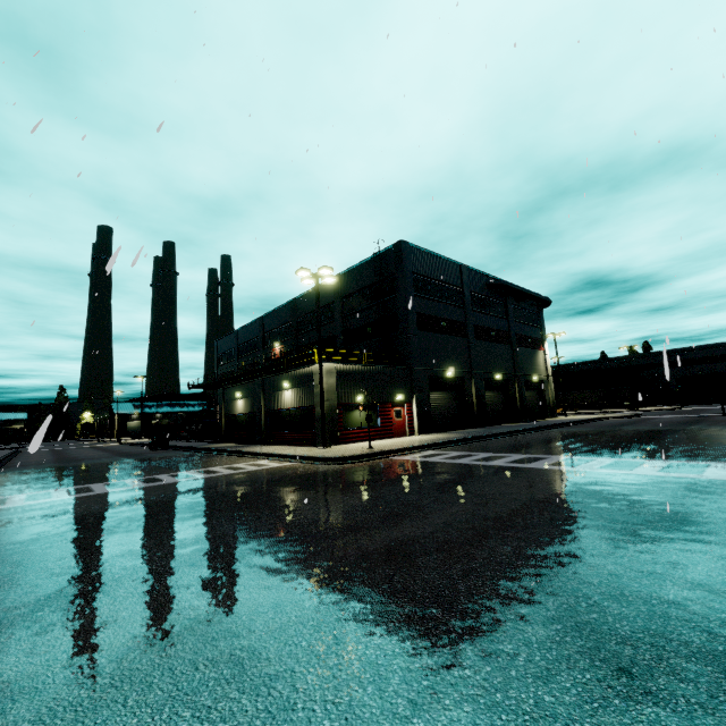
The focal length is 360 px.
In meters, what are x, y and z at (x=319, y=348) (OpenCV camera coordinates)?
(-2.47, -0.80, 20.50)

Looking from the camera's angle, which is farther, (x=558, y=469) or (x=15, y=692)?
(x=558, y=469)

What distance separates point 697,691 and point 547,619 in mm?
1043

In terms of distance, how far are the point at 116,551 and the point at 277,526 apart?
8.28 ft

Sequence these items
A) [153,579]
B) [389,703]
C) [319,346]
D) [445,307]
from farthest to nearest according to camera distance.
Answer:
[445,307] > [319,346] > [153,579] > [389,703]

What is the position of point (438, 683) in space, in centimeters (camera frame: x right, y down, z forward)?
(53, 227, 257)

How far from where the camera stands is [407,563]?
466cm

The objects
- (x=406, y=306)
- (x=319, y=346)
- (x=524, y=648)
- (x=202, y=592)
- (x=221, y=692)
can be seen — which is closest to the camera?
(x=221, y=692)

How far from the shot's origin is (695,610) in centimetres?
325

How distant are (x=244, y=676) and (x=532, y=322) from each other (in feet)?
149

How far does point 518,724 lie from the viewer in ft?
7.23

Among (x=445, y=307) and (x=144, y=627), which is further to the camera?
(x=445, y=307)

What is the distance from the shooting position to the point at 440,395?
2936cm

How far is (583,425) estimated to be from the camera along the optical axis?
95.1ft

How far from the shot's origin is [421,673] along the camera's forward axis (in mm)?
2686

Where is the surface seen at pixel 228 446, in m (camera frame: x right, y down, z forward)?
(-10.03, 6.22, 27.09)

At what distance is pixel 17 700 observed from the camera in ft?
8.75

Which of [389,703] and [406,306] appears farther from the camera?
[406,306]

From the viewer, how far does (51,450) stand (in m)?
44.7

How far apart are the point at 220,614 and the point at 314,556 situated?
5.26ft

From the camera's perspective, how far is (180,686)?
2.70 metres

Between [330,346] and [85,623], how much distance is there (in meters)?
31.4

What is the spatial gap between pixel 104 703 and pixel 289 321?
130ft
